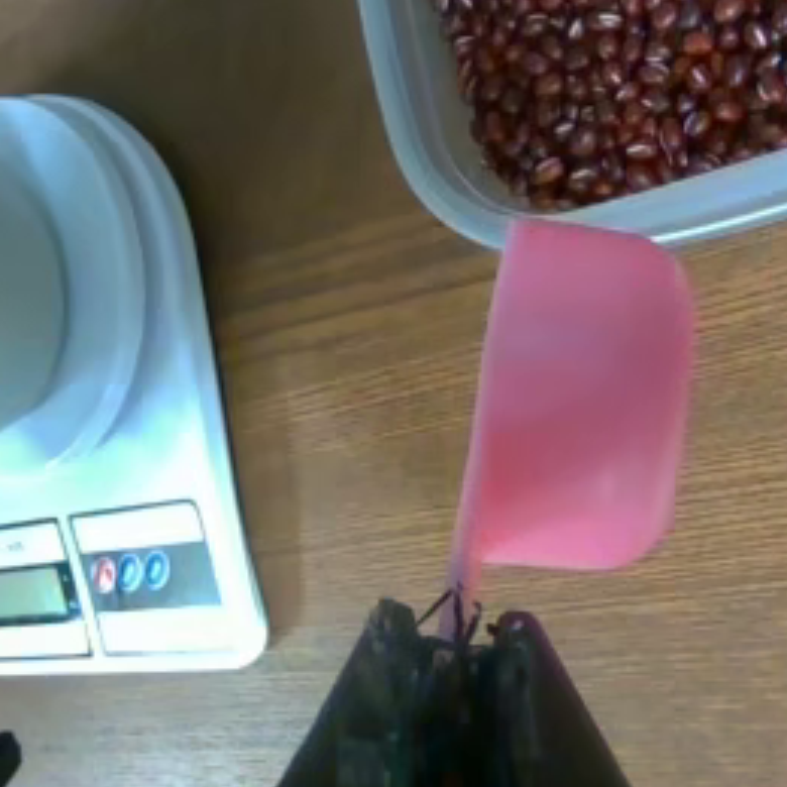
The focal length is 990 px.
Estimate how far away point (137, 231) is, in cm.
34.3
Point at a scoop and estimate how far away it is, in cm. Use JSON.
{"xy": [591, 316], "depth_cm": 11.2}
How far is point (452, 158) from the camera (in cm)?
24.2
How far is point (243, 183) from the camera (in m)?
0.359
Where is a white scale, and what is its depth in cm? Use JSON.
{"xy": [89, 507], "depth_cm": 36.6}
